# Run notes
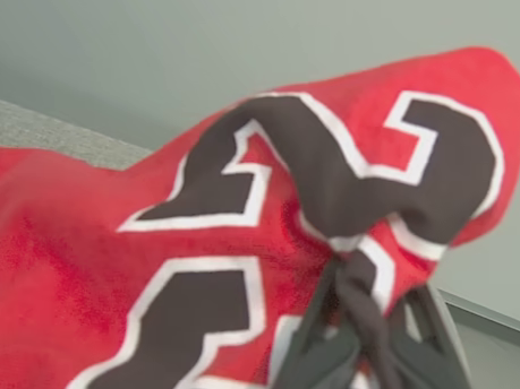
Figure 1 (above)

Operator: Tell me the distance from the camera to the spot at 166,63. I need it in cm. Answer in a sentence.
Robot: Relative to the camera, the spot at 166,63 sits at a depth of 51.6 centimetres.
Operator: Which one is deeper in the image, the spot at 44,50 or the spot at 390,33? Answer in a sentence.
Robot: Of the pair the spot at 390,33 and the spot at 44,50, the one farther out is the spot at 44,50.
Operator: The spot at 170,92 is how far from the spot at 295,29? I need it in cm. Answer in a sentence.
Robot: The spot at 170,92 lies at a distance from the spot at 295,29 of about 13.5 centimetres.
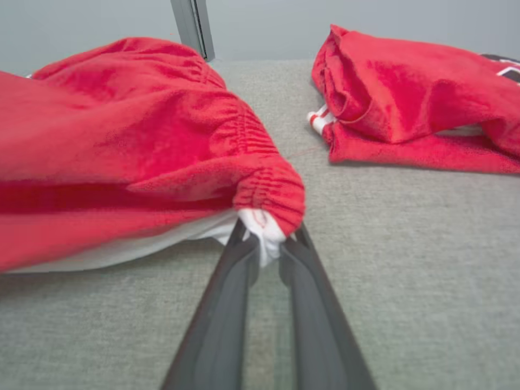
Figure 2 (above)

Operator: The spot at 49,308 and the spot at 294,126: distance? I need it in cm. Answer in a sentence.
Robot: The spot at 294,126 lies at a distance from the spot at 49,308 of about 17.4 centimetres.
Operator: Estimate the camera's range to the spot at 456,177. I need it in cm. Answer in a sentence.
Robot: The spot at 456,177 sits 15.4 centimetres from the camera.
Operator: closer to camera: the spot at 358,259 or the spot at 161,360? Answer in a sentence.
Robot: Between the spot at 161,360 and the spot at 358,259, the nearer to the camera turns out to be the spot at 161,360.
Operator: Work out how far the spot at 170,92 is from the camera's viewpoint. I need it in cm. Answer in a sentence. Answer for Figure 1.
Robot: The range from the camera to the spot at 170,92 is 53.7 centimetres.
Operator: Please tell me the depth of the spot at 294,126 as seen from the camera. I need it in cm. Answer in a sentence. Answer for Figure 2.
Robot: The camera sees the spot at 294,126 at a depth of 19.4 centimetres.
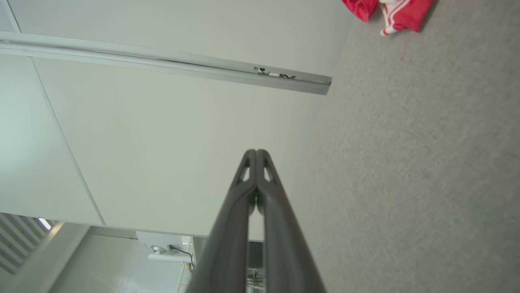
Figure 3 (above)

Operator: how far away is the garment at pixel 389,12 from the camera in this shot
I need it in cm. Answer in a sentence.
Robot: In camera coordinates, the garment at pixel 389,12 has a depth of 19.2 centimetres.
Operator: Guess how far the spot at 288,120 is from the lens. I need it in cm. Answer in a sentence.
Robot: The camera sees the spot at 288,120 at a depth of 73.1 centimetres.
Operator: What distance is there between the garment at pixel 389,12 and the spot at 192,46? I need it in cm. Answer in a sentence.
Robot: The garment at pixel 389,12 and the spot at 192,46 sit about 53.9 centimetres from each other.
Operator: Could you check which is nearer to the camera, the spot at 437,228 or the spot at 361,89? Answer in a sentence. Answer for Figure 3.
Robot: Comparing the spot at 437,228 with the spot at 361,89, the nearer to the camera is the spot at 437,228.
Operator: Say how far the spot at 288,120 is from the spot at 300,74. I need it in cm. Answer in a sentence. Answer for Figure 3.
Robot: The spot at 288,120 and the spot at 300,74 sit about 16.6 centimetres from each other.
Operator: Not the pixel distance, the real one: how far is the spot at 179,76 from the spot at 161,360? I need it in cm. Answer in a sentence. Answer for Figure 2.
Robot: As the crow flies, the spot at 179,76 to the spot at 161,360 is 13.8 centimetres.
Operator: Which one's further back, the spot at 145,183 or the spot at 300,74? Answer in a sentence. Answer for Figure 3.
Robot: Of the spot at 145,183 and the spot at 300,74, the more distant from the viewpoint is the spot at 145,183.
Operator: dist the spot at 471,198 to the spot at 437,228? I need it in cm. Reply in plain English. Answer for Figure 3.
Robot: Straight-line distance, the spot at 471,198 to the spot at 437,228: 3.3 centimetres.
